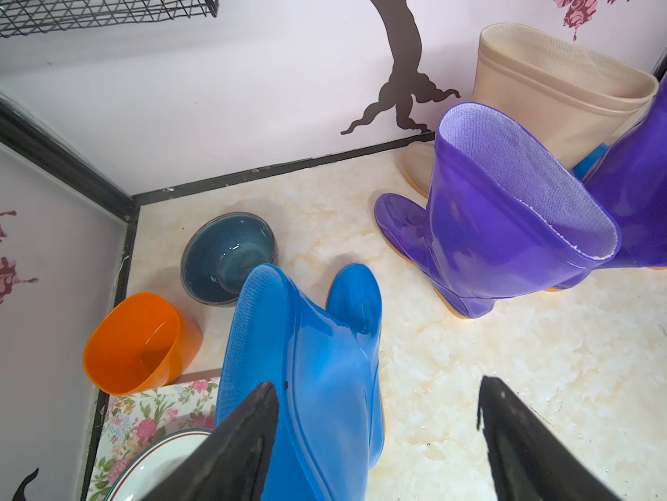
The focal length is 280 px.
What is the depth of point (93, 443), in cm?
42.1
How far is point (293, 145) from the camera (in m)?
0.570
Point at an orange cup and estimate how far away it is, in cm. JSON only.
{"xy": [144, 343], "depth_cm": 42.5}
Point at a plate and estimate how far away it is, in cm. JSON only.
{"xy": [164, 456], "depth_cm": 35.5}
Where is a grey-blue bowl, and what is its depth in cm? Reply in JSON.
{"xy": [233, 244], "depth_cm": 47.0}
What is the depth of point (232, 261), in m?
0.468
